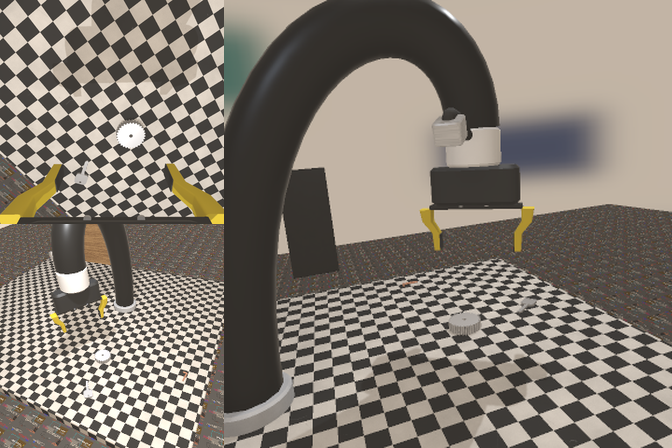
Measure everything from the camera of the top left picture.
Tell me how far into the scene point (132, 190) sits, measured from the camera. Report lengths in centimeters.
35 centimeters
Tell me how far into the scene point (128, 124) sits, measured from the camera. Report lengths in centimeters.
28 centimeters
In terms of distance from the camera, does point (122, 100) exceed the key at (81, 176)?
No
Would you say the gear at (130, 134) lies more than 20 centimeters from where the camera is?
Yes
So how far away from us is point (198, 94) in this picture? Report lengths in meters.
0.28 meters
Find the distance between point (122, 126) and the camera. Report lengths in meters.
0.29 meters
